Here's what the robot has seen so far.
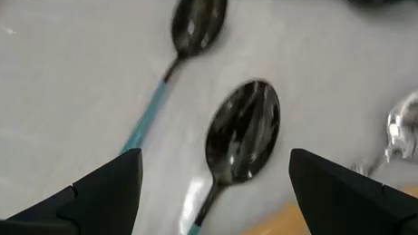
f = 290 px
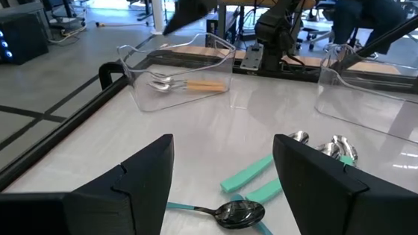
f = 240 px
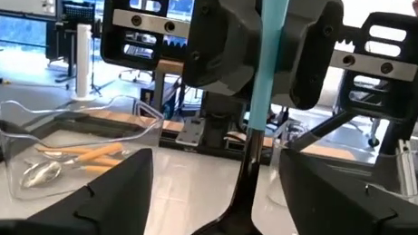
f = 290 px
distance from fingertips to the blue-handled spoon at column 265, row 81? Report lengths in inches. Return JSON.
{"value_in": 1.5}
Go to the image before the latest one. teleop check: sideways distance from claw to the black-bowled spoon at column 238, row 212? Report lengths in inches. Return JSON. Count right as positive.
{"right_in": 1.4}
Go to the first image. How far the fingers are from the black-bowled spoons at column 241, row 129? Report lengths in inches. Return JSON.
{"value_in": 2.7}
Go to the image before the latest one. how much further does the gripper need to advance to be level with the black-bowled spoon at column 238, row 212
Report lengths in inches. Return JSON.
{"value_in": 5.5}
